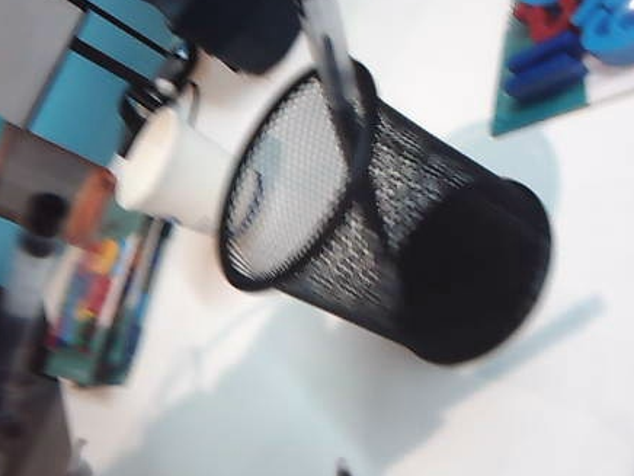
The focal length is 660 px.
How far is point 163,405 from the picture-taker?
45.9cm

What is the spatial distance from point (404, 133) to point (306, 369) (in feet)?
0.532

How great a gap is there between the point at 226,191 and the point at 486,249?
103mm

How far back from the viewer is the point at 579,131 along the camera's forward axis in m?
0.269

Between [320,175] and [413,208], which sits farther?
[320,175]

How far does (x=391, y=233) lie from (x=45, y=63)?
7.957 ft

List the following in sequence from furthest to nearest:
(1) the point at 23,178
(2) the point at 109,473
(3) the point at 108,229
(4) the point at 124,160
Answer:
(4) the point at 124,160 > (1) the point at 23,178 > (3) the point at 108,229 > (2) the point at 109,473

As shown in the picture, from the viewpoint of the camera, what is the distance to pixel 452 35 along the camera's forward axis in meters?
0.361

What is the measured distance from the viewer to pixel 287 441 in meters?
0.336

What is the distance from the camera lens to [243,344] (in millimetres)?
407

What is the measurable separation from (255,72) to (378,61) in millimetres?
164

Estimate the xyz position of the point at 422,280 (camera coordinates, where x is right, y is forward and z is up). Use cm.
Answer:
(3.8, 24.0, -1.5)

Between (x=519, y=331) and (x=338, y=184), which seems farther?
(x=338, y=184)

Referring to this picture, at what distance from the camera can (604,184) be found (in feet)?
0.822

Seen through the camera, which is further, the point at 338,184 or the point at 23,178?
the point at 23,178

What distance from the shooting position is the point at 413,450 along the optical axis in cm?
27.1

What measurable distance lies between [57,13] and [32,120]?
1.288ft

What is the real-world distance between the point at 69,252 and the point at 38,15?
1.800 metres

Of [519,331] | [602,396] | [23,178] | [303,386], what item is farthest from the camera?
[23,178]

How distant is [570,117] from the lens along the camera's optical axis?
10.84 inches

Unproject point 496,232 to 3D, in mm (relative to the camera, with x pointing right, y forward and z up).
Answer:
(64, 242, 2)

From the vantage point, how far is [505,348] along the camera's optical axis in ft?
0.841

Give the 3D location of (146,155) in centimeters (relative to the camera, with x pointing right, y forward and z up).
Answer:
(-11.3, 43.1, 5.5)
